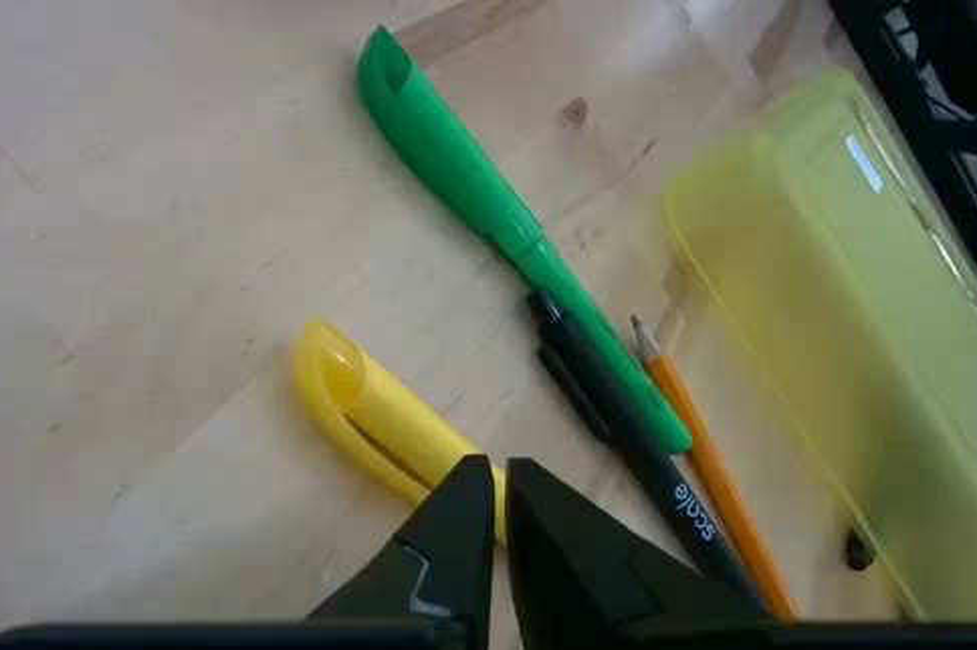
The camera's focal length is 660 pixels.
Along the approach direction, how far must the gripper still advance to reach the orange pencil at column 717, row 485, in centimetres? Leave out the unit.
7.6
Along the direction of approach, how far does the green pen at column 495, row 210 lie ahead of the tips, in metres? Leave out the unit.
0.068
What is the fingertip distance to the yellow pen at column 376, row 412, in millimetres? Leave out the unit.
27
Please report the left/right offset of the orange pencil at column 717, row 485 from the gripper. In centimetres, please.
right 7.3
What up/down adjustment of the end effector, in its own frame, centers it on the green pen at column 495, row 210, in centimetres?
up 3.7
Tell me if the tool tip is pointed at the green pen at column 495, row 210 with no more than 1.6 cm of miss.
No
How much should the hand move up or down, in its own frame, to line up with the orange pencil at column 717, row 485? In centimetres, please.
down 4.4
